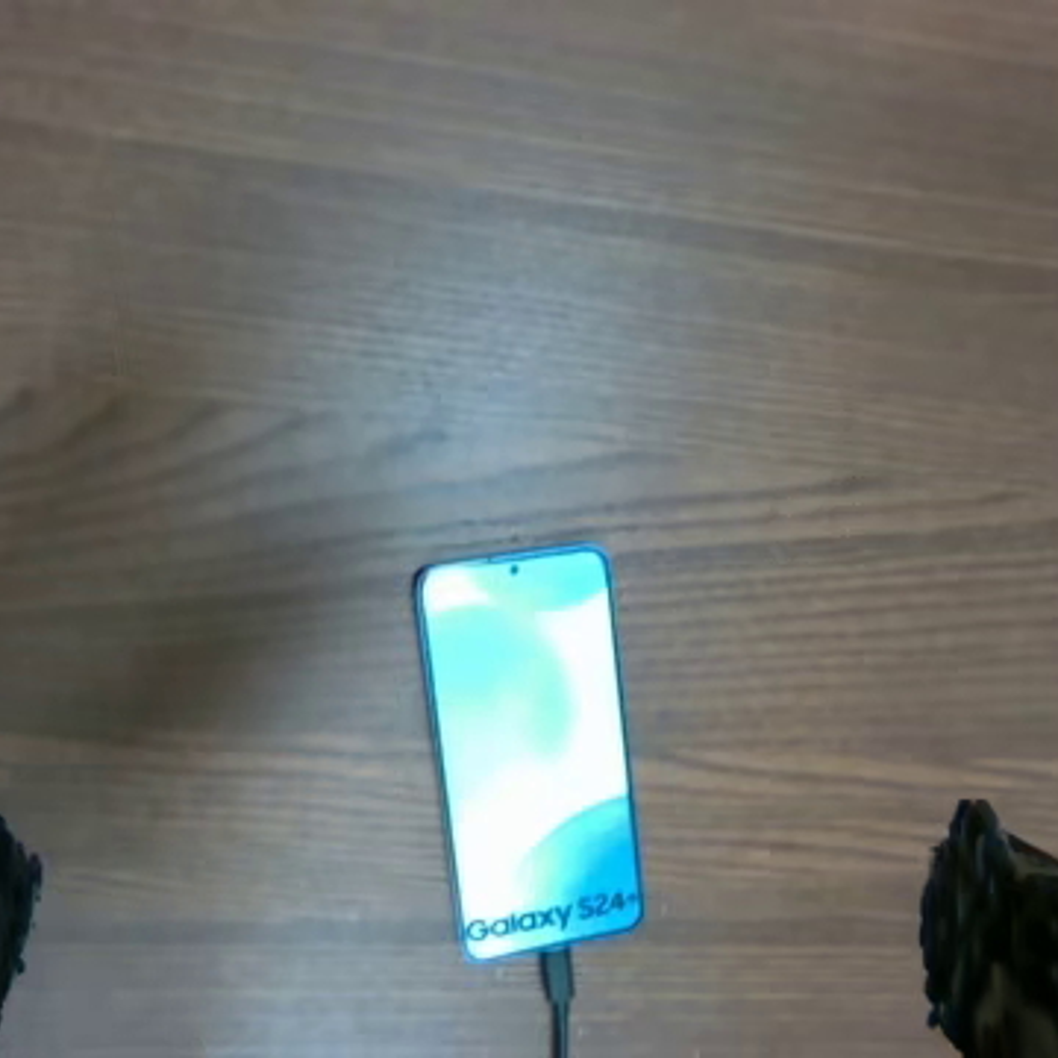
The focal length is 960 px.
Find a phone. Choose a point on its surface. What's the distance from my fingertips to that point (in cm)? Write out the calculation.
Where the fingertips would meet: pixel (478, 869), depth ≈ 9.5 cm
Phone: pixel (518, 618), depth ≈ 36.6 cm
Ahead = object depth - fingertip depth = 36.6 - 9.5 = 27.1 cm
Right of the fingertips ≈ 1.3 cm
Down from the fingertips ≈ 0.0 cm
Total distance = sqrt(ahead^2 + right^2 + down^2) = sqrt(27.1^2 + 1.3^2 + 0.0^2) = 27.1 cm
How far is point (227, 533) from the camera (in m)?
0.35
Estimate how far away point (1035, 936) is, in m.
0.08
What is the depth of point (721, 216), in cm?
37.9
